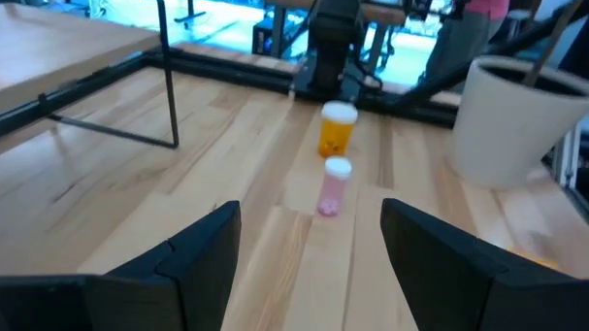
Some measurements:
[request] Which of these two is farther away from the gripper's fingertips: the white pot at (516, 117) or the small pink bottle at (338, 164)?
[reply] The white pot
[request] The slimmer orange bottle at (340, 113) is the destination. Which way should the white pot at (516, 117) be pushed: left or right?
[reply] Left
[request] From the slimmer orange bottle at (340, 113), which vertical direction in the image leads to the small pink bottle at (338, 164)? Say up or down.
[reply] Down
[request] Would the fingertips overshoot the level of the slimmer orange bottle at (340, 113) were the gripper moved 0.62 metres forward along its axis?
[reply] Yes
